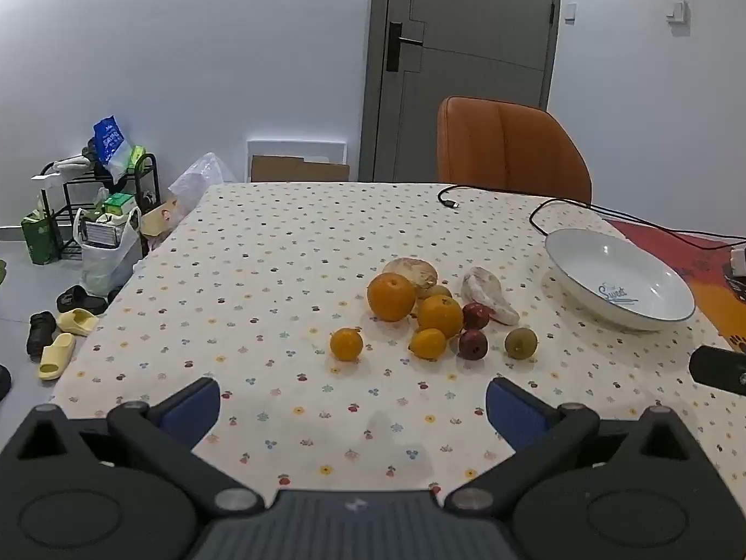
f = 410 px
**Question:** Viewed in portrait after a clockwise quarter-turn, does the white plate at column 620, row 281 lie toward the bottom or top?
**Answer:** bottom

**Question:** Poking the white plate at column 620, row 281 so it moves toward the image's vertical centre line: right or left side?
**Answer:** right

